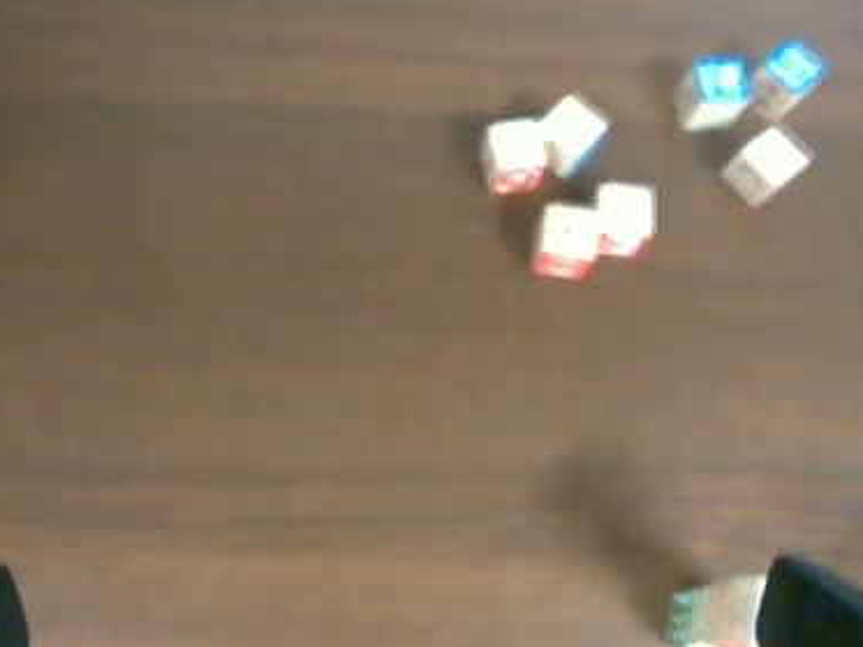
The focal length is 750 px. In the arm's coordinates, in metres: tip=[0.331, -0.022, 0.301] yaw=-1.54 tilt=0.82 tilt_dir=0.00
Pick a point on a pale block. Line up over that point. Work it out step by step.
Pale block: pixel (773, 158)
Going straight down, the gripper lands at: (377, 617)
Offset right in the picture ≈ 0.233 m
Offset up in the picture ≈ 0.258 m
Picture right, in the arm's axes = (cos(yaw), sin(yaw)) = (cos(-1.54), sin(-1.54)) = (0.031, -1.000)
Picture up, in the arm's axes = (-sin(yaw), cos(yaw)) = (1.000, 0.031)
Move = offset right * picture right + offset up * picture up = 0.233 * (0.031, -1.000) + 0.258 * (1.000, 0.031) = (0.265, -0.225) m
Target = tip + move = (0.331, -0.022) + (0.265, -0.225) = (0.596, -0.247) m
Length of the move = sqrt(0.265^2 + (-0.225)^2) = 0.348 m
Lined up before moving (within 0.02 m)? 0.348 >= 0.02, so no
